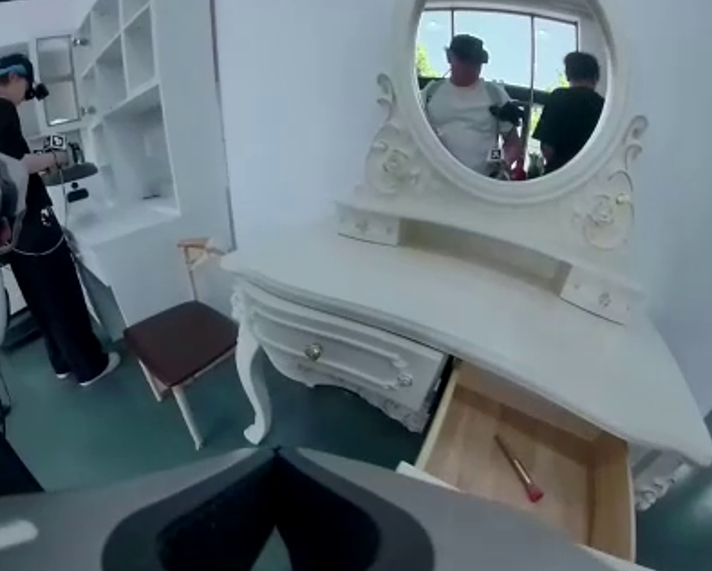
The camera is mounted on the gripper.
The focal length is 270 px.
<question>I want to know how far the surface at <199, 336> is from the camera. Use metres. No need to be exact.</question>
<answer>0.78</answer>
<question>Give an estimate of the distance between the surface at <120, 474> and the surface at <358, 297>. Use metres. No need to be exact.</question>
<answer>1.08</answer>
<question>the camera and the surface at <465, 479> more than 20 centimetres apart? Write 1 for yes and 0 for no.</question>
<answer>1</answer>
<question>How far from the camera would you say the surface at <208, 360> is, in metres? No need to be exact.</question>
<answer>0.70</answer>
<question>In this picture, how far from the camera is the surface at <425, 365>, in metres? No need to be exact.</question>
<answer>0.40</answer>
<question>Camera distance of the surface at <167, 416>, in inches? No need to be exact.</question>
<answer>34</answer>
